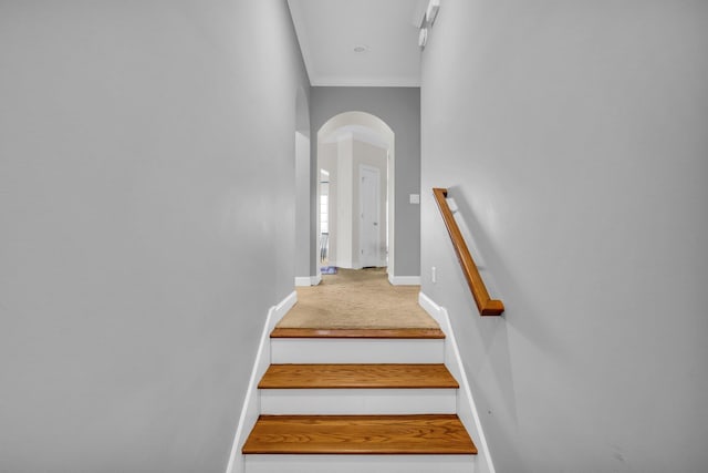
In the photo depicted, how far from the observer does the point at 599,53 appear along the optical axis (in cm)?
75

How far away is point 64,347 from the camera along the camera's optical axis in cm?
58

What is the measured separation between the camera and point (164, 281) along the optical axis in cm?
89

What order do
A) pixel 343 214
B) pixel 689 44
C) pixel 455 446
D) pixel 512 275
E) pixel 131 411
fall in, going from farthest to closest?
pixel 343 214 → pixel 455 446 → pixel 512 275 → pixel 131 411 → pixel 689 44

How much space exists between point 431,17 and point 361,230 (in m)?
4.31

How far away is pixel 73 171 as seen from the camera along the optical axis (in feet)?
1.96

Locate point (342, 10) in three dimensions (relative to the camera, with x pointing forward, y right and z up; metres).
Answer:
(2.80, -0.10, 1.93)

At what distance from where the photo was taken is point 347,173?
6.41 meters

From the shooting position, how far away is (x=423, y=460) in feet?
5.02

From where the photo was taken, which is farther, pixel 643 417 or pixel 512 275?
pixel 512 275

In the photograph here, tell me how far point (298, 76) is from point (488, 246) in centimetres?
258

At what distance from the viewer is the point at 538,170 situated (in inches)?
39.8

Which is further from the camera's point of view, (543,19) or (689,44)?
(543,19)

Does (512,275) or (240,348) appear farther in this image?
(240,348)

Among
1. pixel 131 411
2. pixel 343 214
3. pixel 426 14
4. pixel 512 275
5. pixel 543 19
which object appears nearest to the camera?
pixel 131 411

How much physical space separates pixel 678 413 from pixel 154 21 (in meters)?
1.40

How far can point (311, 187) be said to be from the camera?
13.3ft

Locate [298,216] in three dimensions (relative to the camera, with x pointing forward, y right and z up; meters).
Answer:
(4.03, -0.69, 0.25)

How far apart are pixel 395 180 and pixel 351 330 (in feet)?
8.30

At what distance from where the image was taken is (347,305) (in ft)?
9.56

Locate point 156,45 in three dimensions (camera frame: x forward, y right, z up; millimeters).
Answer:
(838, -506, 488)

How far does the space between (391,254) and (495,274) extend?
10.1 ft

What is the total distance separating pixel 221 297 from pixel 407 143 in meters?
3.39
